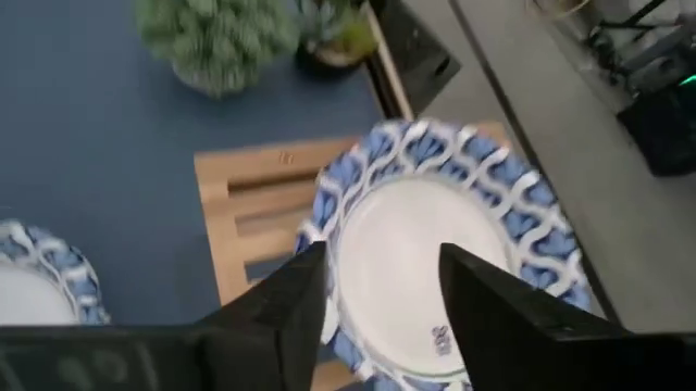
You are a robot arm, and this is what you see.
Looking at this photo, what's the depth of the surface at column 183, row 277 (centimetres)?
I'd estimate 32.9 centimetres.

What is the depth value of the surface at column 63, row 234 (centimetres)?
That's 30.8 centimetres.

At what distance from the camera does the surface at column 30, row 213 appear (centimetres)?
Roughly 30.7 centimetres from the viewpoint.

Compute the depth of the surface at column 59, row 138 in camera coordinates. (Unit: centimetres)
Estimated at 33.8 centimetres.

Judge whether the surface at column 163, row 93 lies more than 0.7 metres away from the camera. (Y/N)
N.

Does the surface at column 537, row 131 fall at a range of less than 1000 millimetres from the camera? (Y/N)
N.

